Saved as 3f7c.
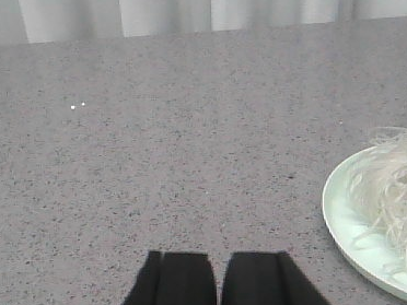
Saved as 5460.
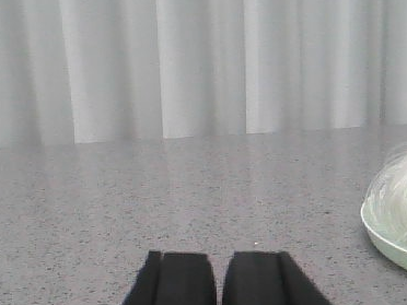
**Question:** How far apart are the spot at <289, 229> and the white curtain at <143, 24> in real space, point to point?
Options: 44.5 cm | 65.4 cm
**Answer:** 44.5 cm

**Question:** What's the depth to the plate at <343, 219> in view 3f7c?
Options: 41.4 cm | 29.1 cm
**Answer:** 41.4 cm

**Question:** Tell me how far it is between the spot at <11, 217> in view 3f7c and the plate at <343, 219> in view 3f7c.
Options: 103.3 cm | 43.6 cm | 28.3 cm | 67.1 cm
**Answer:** 28.3 cm

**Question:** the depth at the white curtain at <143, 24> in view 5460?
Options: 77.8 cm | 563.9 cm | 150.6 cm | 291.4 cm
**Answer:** 77.8 cm

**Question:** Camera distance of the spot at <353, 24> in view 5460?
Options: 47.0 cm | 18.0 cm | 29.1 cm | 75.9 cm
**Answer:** 75.9 cm

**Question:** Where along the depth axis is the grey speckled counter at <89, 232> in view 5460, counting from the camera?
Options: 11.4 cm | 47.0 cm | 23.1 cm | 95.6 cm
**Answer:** 47.0 cm

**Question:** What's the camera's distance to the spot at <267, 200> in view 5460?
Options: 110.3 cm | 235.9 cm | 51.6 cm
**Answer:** 51.6 cm

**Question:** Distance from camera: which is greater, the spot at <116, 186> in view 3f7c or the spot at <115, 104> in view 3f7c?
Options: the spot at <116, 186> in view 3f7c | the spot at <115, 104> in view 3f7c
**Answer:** the spot at <115, 104> in view 3f7c

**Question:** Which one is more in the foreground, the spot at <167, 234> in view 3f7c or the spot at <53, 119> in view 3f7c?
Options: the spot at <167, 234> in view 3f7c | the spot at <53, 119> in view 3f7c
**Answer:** the spot at <167, 234> in view 3f7c

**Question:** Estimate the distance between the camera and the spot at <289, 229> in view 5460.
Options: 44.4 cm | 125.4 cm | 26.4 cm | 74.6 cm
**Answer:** 44.4 cm

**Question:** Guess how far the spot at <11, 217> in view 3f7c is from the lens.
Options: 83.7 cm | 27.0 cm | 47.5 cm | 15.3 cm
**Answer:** 47.5 cm

